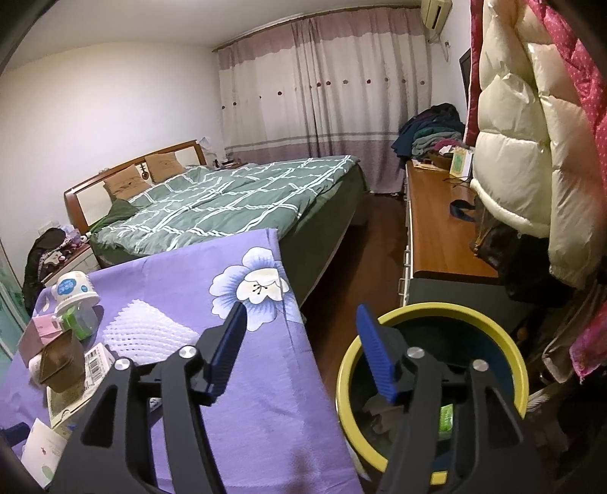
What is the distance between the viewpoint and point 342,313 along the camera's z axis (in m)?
1.256

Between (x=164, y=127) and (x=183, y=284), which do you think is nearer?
(x=183, y=284)

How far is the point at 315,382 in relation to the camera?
0.171 metres

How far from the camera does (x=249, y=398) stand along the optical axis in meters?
0.157

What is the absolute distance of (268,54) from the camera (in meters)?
2.327

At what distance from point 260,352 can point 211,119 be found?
3591 millimetres

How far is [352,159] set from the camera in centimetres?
191.5

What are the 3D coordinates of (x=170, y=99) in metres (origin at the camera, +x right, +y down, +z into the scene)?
(-1.669, -1.917, 2.185)

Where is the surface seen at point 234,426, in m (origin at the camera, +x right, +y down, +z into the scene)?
(-0.051, 0.135, 0.134)

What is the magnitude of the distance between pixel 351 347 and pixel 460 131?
223.2cm

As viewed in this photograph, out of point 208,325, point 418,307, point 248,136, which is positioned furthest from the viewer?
point 248,136

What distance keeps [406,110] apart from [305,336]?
2917mm

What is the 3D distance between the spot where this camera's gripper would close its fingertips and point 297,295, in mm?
838

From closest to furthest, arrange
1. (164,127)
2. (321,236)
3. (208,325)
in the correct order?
1. (208,325)
2. (321,236)
3. (164,127)

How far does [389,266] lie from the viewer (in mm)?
1561

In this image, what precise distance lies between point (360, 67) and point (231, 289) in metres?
2.952

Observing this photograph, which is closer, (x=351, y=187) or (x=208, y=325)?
(x=208, y=325)

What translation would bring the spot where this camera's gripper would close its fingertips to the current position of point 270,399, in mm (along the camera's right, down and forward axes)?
(-25, 83, 26)

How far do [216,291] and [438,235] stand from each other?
68.5cm

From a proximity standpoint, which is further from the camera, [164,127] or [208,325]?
[164,127]

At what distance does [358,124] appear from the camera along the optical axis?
2457 millimetres

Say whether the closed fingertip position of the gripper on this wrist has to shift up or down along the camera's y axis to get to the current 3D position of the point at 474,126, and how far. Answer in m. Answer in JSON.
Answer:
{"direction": "up", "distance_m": 0.335}

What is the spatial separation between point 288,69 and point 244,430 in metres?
3.351

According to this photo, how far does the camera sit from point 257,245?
345 millimetres

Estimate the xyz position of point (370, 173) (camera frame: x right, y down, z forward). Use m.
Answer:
(0.846, -0.924, 2.652)

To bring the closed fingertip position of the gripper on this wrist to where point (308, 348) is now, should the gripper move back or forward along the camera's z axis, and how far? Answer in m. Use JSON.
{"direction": "forward", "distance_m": 0.076}

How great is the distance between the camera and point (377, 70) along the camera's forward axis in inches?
79.89
